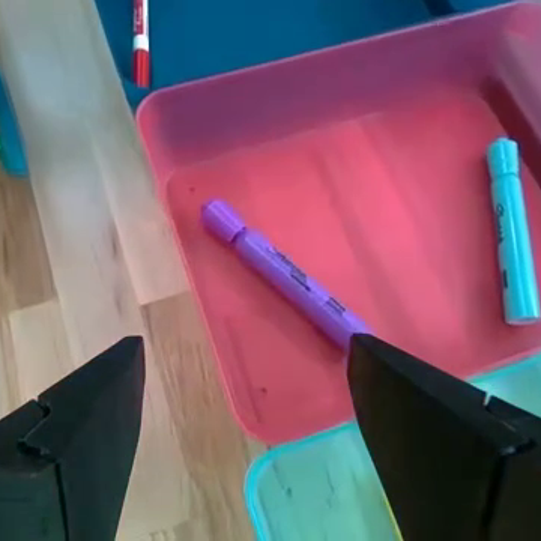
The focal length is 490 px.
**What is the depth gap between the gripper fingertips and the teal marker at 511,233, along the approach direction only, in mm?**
Approx. 183mm.

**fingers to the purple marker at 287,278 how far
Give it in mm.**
Approx. 172mm.

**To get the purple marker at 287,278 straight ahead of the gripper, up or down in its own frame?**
Down.

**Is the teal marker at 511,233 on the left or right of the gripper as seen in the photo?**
Right.

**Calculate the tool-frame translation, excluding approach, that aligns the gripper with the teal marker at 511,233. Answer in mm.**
171mm to the right and 26mm down.

